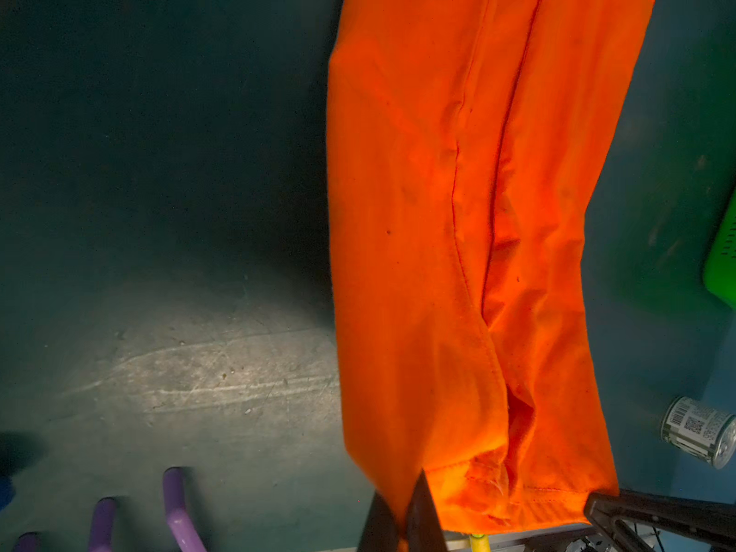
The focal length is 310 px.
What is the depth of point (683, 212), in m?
0.357
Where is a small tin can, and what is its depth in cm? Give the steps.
Pixel: (700, 432)
Endpoints: (691, 455), (709, 407)
Size in the image = √((709 − 691)² + (455 − 407)²) = 51 px
Real size ≈ 6.6 cm
Depth = focal length × real size / size in the image = 310 × 6.6 / 51 = 40.1 cm
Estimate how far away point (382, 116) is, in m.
0.156
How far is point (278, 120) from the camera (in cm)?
15.7
